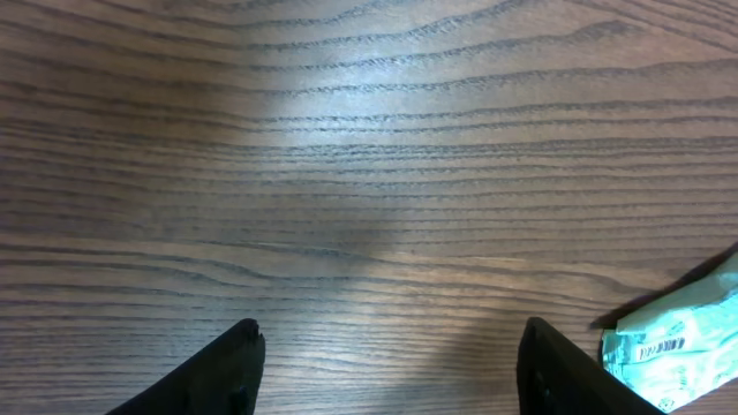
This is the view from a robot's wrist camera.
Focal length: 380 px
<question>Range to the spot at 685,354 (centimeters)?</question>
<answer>22.6 cm.</answer>
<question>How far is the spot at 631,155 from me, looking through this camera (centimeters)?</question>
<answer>19.2 cm.</answer>
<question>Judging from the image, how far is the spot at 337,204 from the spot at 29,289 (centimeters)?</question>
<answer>11.8 cm.</answer>
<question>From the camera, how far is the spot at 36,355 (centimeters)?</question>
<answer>14.3 cm.</answer>
